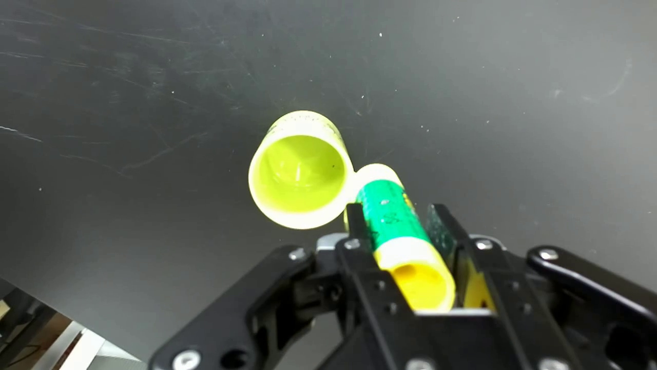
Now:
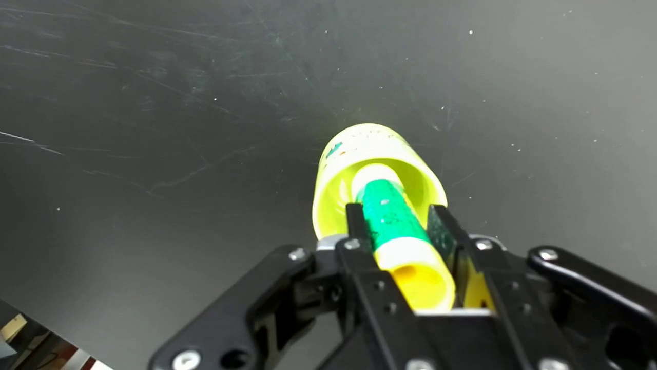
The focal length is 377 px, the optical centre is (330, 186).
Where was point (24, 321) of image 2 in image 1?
[8, 308]
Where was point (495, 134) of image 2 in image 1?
[407, 118]
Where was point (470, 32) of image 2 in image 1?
[380, 34]
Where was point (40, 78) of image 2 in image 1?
[21, 76]
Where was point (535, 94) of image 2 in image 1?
[436, 84]
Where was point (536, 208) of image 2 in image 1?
[446, 179]
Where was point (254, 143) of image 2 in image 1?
[208, 129]
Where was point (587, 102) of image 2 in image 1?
[478, 90]
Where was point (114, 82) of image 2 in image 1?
[85, 79]
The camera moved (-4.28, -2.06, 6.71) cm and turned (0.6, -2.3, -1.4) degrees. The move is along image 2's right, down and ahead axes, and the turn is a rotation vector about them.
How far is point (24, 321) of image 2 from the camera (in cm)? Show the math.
Match in image 1: (8, 308)
Lens distortion: small
Corrected for the turn = (8, 308) rotated by (-0.6, 2.3, 1.4) degrees = (30, 301)
Disparity in y = 301 − 321 = -20 px
Pixels from centre = 301 − 186 = 115 px
Depth = (focal length × move down − pixels from centre × move ahead) / disparity = (377 × (-2.06) − 115 × 6.71) / (-20) = (-776.62 − 771.65) / (-20) = -1548.27 / (-20) = 77.4 cm
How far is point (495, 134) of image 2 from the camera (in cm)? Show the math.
Match in image 1: (407, 118)
Lens distortion: small
Corrected for the turn = (407, 118) rotated by (-0.6, 2.3, 1.4) degrees = (424, 124)
Disparity in x = 424 − 495 = -71 px
Pixels from centre = 424 − 330 = 94 px
Depth = (focal length × move right − pixels from centre × move ahead) / disparity = (377 × (-4.28) − 94 × 6.71) / (-71) = (-1613.56 − 630.74) / (-71) = -2244.3 / (-71) = 31.6 cm
